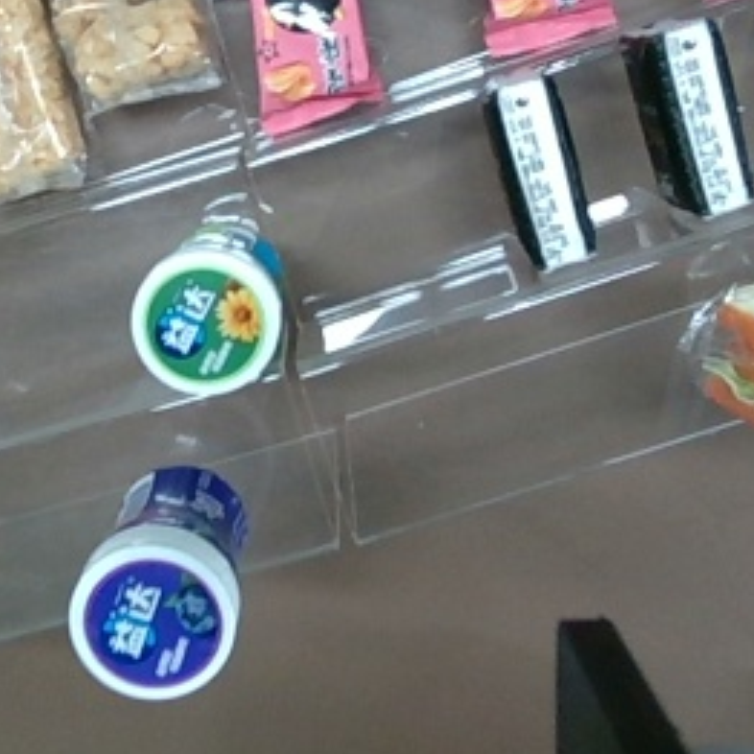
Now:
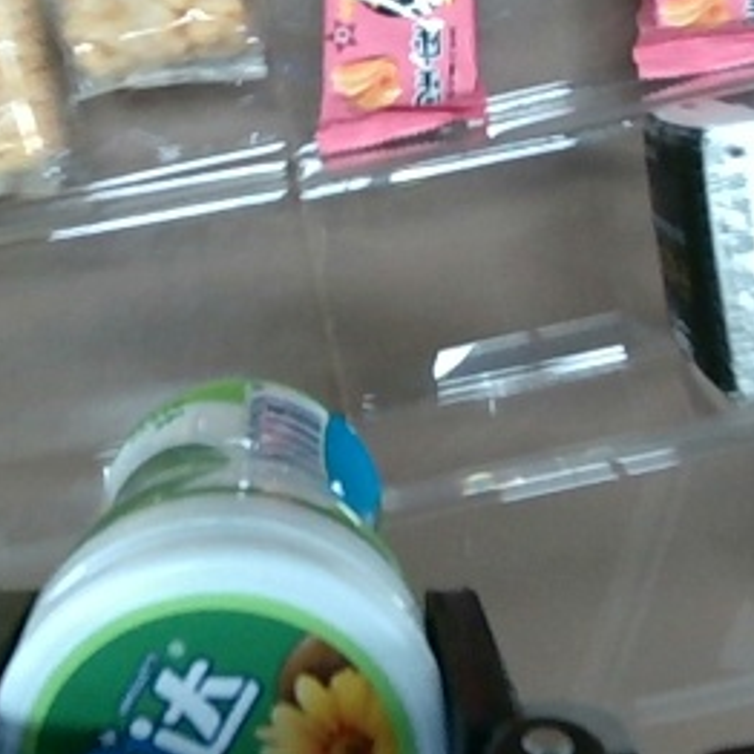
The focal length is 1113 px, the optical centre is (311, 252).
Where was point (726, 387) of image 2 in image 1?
[541, 266]
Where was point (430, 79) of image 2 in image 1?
[335, 74]
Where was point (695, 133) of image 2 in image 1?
[494, 93]
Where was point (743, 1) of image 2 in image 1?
out of view
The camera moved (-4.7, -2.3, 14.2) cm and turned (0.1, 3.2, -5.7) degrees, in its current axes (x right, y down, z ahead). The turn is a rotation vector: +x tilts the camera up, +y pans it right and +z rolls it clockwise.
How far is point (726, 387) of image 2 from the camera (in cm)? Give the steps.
Match in image 1: (541, 266)
Lens distortion: small
Without the rotation = (541, 266) rotated by (-0.1, -3.2, 5.7) degrees = (474, 287)
Parallax in x = 474 - 726 = -252 px
Pixels from centre = 474 - 311 = 163 px
Depth = (focal length * move right - pixels from centre * move ahead) / parallax = (1113 * (-4.7) - 163 * 14.2) / (-252) = (-5231.1 - 2314.6) / (-252) = -7545.7 / (-252) = 29.9 cm
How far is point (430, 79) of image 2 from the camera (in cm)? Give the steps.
Match in image 1: (335, 74)
Lens distortion: small
Without the rotation = (335, 74) rotated by (-0.1, -3.2, 5.7) degrees = (290, 76)
Parallax in x = 290 - 430 = -140 px
Pixels from centre = 290 - 311 = -21 px
Depth = (focal length * move right - pixels from centre * move ahead) / parallax = (1113 * (-4.7) - (-21) * 14.2) / (-140) = (-5231.1 - (-298.2)) / (-140) = -4932.9 / (-140) = 35.2 cm
